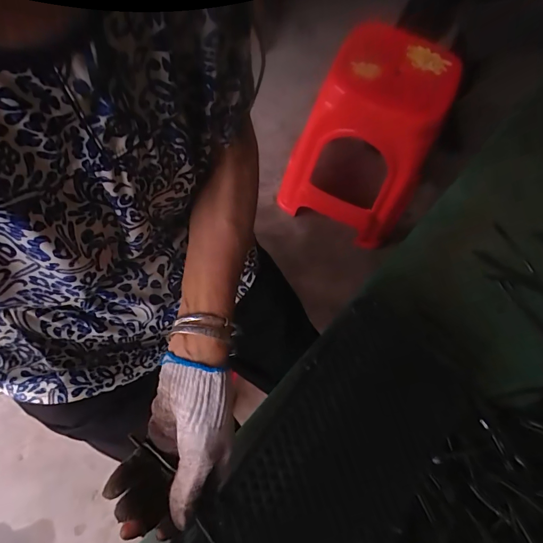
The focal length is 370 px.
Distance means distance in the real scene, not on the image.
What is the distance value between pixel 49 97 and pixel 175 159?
0.398 feet

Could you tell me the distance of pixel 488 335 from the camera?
1.630 ft

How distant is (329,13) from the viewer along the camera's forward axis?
158.2 centimetres

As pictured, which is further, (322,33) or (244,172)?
(322,33)

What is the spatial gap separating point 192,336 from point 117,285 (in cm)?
12.8

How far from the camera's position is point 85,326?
0.395 meters

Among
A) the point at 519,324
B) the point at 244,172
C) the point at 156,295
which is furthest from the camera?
the point at 519,324

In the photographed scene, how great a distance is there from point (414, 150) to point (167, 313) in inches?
27.67

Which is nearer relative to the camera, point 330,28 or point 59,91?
point 59,91

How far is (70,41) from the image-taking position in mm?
179

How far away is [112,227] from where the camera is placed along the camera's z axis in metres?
0.327

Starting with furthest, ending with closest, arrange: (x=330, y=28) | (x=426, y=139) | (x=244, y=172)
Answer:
(x=330, y=28), (x=426, y=139), (x=244, y=172)

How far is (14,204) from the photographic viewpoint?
0.218 metres

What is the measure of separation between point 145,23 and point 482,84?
120.1cm

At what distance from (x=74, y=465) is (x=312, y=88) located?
1.659 m

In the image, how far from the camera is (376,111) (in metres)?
0.862

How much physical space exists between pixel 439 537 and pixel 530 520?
0.315 ft

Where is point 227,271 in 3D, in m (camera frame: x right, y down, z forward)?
(-0.041, 0.000, 0.337)

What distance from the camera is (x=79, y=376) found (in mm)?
438

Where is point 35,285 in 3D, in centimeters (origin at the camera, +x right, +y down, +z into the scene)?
(-19.8, 1.1, 31.0)

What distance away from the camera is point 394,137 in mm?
850

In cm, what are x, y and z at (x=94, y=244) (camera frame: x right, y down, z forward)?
(-15.0, -2.3, 31.4)
